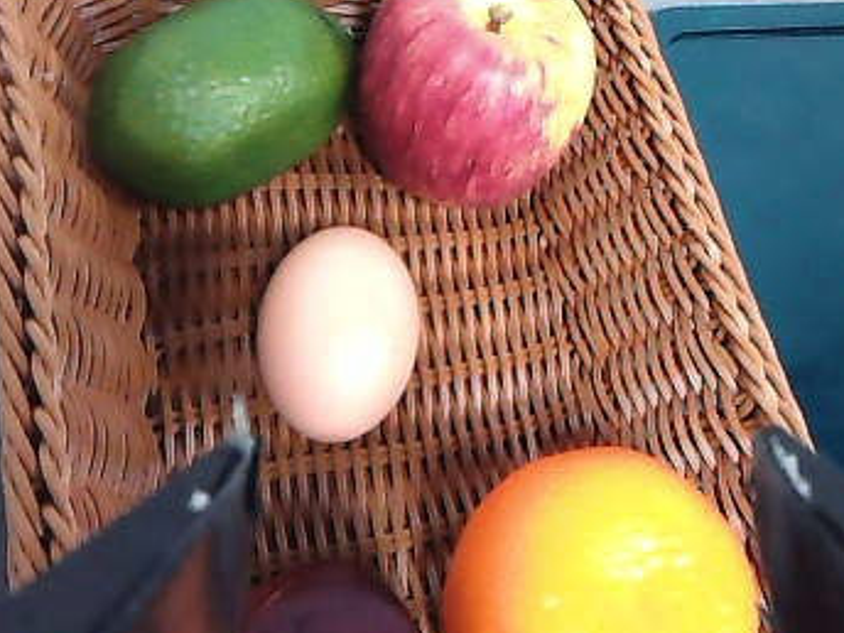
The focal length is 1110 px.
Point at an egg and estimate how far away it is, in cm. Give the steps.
Position in the image: (337, 332)
Opposite edges: (341, 226), (341, 442)
Size in the image = 442 - 226 = 216 px
Real size ≈ 6.0 cm
Distance = focal length × real size / size in the image = 1110 × 6.0 / 216 = 30.8 cm
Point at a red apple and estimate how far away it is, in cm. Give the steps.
Position in the image: (477, 74)
Opposite edges: (365, 35), (579, 127)
Size in the image = √((579 - 365)² + (127 - 35)²) = 233 px
Real size ≈ 6.9 cm
Distance = focal length × real size / size in the image = 1110 × 6.9 / 233 = 32.9 cm
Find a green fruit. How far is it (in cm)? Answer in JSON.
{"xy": [222, 89], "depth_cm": 30.2}
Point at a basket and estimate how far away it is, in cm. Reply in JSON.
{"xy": [45, 246], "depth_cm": 26.9}
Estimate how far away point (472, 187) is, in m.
0.34
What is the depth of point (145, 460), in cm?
29.2
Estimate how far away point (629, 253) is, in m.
0.35
